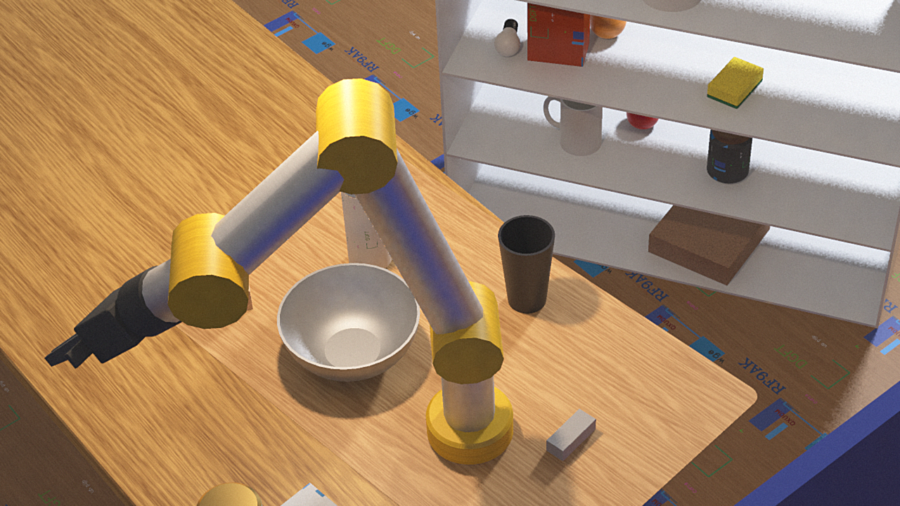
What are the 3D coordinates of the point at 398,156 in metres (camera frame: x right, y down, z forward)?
(-0.048, -0.090, 1.641)

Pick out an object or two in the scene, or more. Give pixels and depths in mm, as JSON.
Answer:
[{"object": "block", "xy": [571, 434], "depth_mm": 1915}]

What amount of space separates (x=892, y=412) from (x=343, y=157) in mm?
538

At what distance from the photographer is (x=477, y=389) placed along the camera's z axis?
6.079 ft

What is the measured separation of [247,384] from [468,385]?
299mm

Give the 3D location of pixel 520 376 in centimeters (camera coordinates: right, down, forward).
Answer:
(8.0, 14.1, 200.0)

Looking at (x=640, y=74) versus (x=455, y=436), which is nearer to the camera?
(x=455, y=436)

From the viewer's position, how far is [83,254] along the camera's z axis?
2.165 m

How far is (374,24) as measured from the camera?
3763 millimetres

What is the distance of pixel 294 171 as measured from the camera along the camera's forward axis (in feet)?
5.242

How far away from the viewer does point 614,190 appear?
3.095 m

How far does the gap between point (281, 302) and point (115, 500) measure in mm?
1032

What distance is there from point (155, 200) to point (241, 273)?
66.3 cm

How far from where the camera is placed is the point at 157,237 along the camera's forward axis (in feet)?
7.153

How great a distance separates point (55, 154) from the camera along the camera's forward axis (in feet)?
7.530

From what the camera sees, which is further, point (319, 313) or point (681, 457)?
point (319, 313)

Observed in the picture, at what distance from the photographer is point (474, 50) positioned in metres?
3.078

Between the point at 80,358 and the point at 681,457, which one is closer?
the point at 80,358
